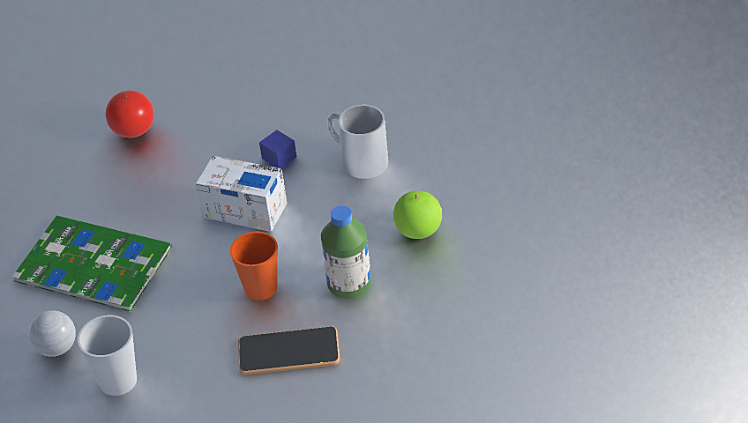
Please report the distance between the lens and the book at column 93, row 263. Approximately 2.40 m
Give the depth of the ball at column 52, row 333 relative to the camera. Approximately 2.24 m
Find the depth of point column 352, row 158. Approximately 2.49 m
